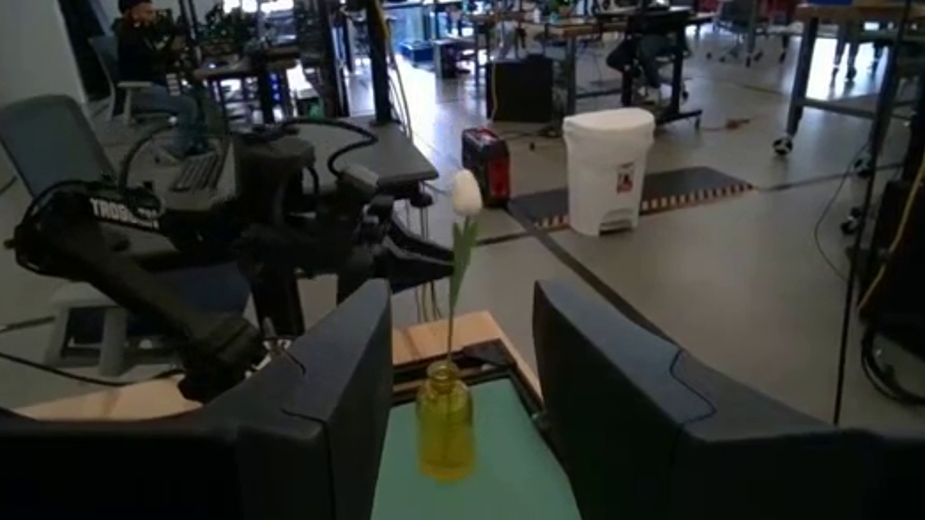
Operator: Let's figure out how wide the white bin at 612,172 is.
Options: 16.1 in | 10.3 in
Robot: 16.1 in
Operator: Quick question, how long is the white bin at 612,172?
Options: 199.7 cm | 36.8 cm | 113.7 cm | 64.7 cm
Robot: 64.7 cm
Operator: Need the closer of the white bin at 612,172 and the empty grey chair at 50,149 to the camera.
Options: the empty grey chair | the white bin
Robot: the empty grey chair
